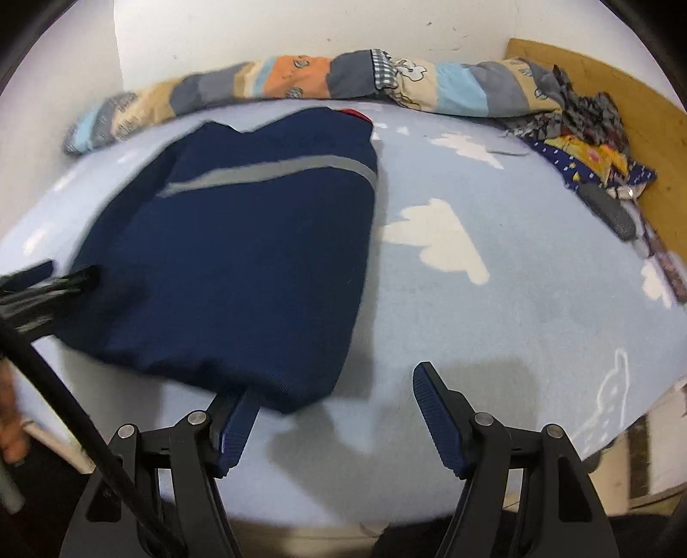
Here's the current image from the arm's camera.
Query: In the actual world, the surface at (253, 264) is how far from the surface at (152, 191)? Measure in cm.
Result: 18.8 cm
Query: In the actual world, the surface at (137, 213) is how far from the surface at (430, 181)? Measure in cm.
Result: 30.0 cm
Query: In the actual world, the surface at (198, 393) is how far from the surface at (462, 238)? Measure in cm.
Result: 22.1 cm
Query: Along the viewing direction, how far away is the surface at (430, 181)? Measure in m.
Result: 0.259 m
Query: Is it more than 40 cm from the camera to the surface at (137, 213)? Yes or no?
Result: No
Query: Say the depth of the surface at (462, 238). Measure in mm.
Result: 201 mm
